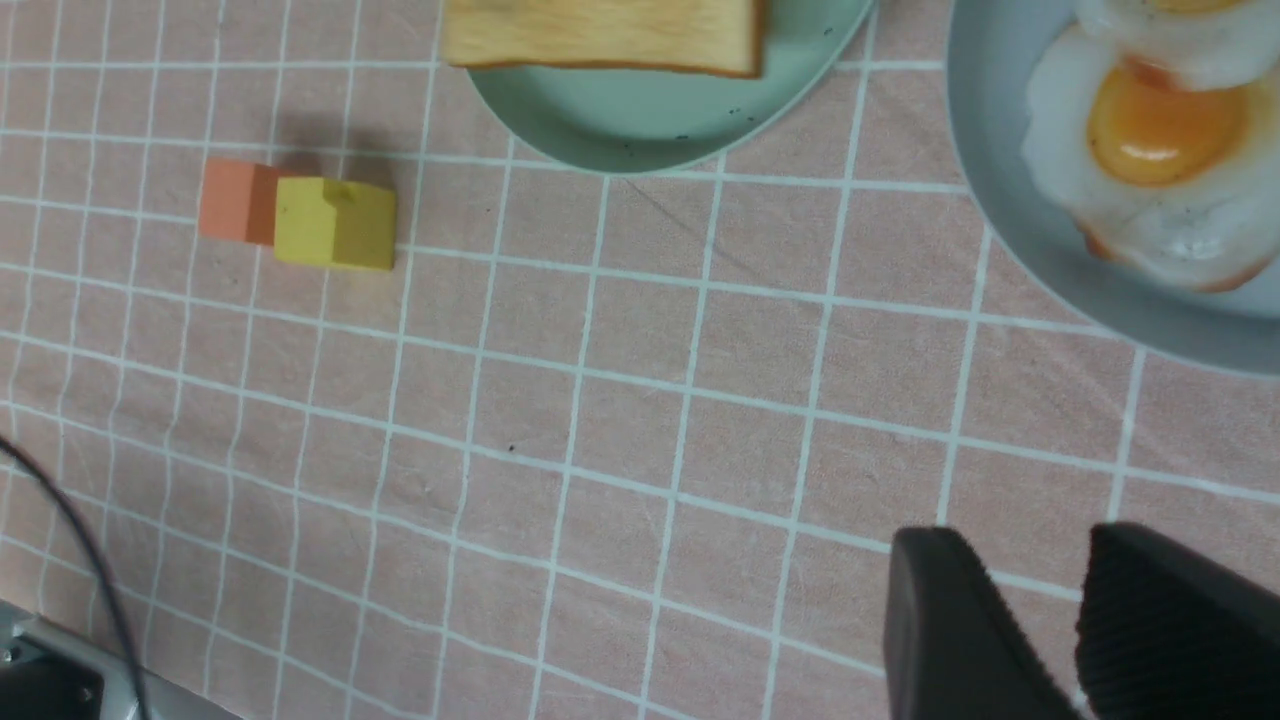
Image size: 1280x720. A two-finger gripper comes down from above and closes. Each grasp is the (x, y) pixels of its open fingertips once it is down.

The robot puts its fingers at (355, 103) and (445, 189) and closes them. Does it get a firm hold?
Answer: No

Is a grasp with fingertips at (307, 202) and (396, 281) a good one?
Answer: Yes

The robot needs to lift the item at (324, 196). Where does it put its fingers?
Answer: [[312, 294], [399, 161]]

